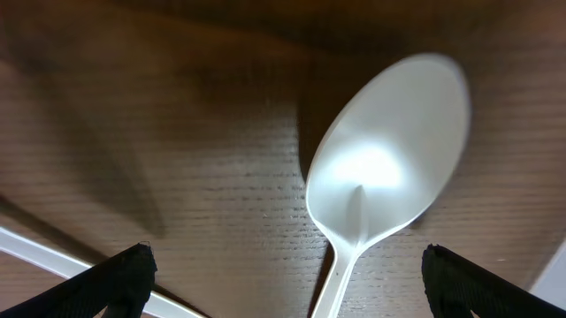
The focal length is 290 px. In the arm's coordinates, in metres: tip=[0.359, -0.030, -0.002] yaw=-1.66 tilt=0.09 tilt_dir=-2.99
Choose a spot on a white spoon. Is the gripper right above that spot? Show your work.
White spoon: pixel (392, 146)
Going straight down, the gripper lands at: (282, 239)
Error right in the picture ≈ 0.028 m
Error up in the picture ≈ 0.043 m
Picture right, in the arm's axes = (cos(yaw), sin(yaw)) = (cos(-1.66), sin(-1.66)) = (-0.089, -0.996)
Picture up, in the arm's axes = (-sin(yaw), cos(yaw)) = (0.996, -0.089)
Move = error right × picture right + error up × picture up = 0.028 × (-0.089, -0.996) + 0.043 × (0.996, -0.089) = (0.040, -0.032) m
Goal = tip + move = (0.359, -0.030) + (0.040, -0.032) = (0.399, -0.062) m
Distance to move = √(0.040² + (-0.032)²) = 0.051 m
Lined up (within 0.02 m)? 0.051 ≥ 0.02, so no
